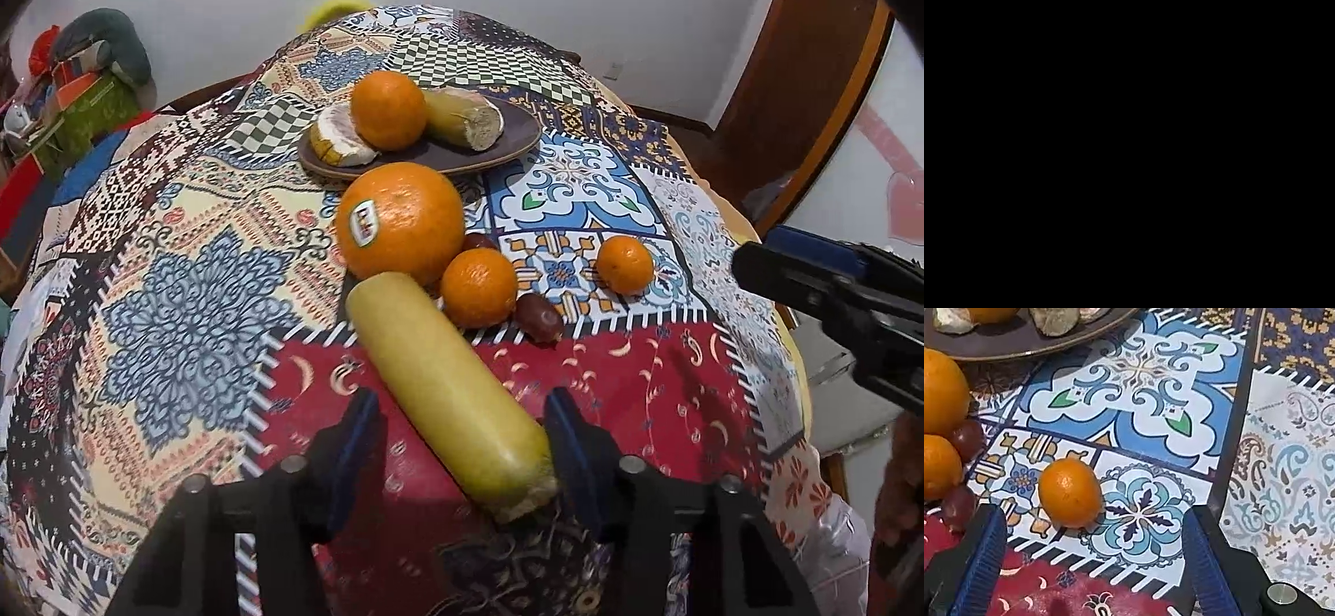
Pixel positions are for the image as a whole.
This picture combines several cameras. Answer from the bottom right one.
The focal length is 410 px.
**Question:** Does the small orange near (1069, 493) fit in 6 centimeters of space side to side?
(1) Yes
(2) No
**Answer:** (1)

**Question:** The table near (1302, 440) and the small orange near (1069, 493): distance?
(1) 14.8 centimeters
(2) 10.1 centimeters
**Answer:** (1)

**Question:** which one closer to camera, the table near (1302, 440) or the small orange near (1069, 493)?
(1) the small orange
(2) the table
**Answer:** (1)

